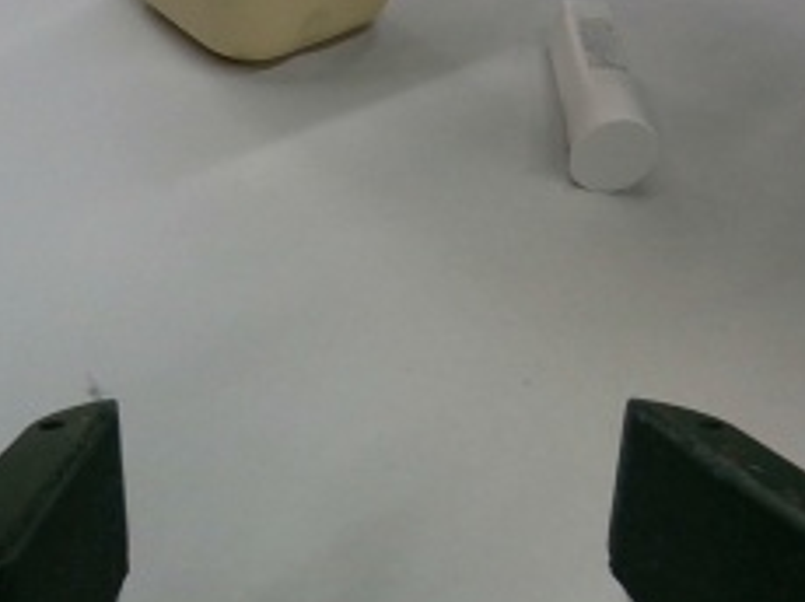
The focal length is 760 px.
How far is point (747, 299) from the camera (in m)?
0.228
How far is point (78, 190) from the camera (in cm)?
22.4
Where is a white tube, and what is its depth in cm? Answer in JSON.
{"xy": [610, 127], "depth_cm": 23.4}
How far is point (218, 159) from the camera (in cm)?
24.0
